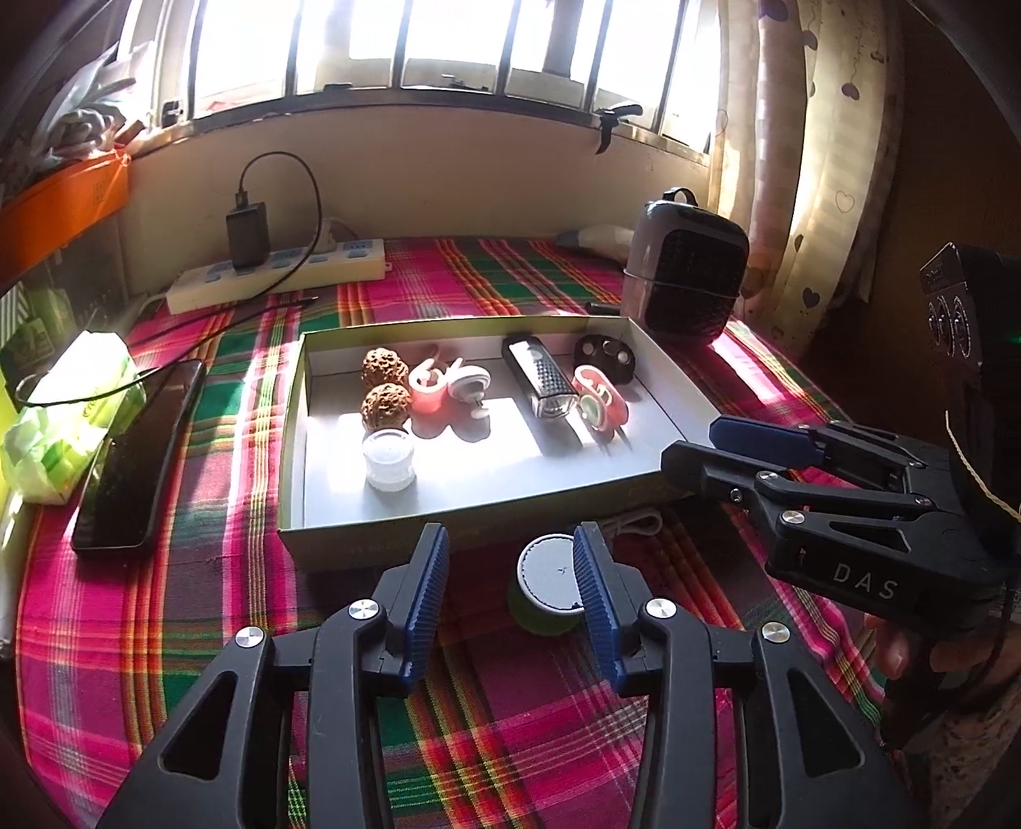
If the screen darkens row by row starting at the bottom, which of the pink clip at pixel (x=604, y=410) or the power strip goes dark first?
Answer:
the pink clip
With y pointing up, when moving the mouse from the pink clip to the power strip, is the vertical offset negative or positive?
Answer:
positive
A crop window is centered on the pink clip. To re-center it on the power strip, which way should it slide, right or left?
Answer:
left
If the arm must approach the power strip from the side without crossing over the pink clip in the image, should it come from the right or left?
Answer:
left
